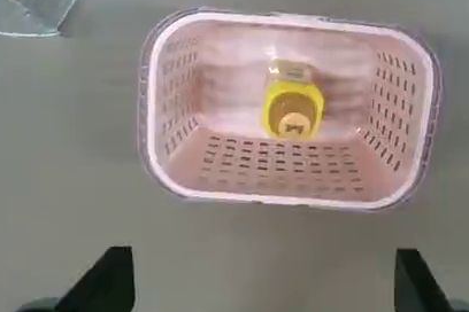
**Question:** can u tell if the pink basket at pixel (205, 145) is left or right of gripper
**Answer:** Left

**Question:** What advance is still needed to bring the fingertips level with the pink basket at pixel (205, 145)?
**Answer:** 41.6 cm

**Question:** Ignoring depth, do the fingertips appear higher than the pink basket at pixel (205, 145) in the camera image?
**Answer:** No

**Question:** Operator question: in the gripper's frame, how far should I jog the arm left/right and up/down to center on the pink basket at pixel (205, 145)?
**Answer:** 10.9 cm left, 4.7 cm down

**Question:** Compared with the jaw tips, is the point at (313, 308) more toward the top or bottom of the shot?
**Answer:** Bottom

